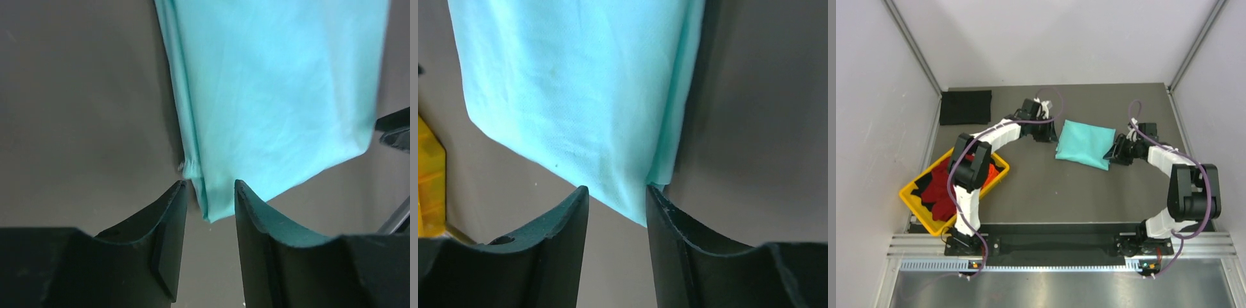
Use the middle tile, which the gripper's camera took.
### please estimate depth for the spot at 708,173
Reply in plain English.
The camera is separated from the spot at 708,173 by 157 millimeters.

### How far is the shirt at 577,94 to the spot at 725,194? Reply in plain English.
Measured point to point, the shirt at 577,94 and the spot at 725,194 are 110 millimeters apart.

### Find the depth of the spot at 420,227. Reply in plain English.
The distance from the camera to the spot at 420,227 is 517 millimeters.

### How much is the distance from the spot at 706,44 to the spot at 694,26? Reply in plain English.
In the real scene, the spot at 706,44 and the spot at 694,26 are separated by 16 millimeters, point to point.

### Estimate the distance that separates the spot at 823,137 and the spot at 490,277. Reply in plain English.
The spot at 823,137 and the spot at 490,277 sit about 139 millimeters from each other.

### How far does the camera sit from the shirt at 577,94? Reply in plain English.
The camera's distance to the shirt at 577,94 comes out to 161 millimeters.

